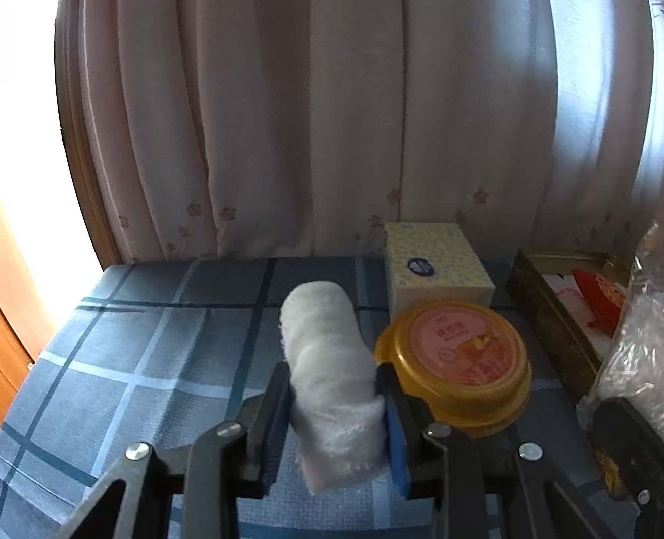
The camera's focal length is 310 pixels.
viewer distance to the spot at (397, 449): 0.069 m
line length the spot at (396, 455) to the spot at (251, 321): 0.224 m
depth of the spot at (417, 527): 0.122 m
greater camera distance (the spot at (364, 523), the spot at (505, 359)): The spot at (505, 359)
the spot at (396, 455) camera depth: 0.068 m
measured depth of the spot at (251, 321): 0.273 m
est. distance the spot at (505, 359) to the spot at (397, 449): 0.133 m
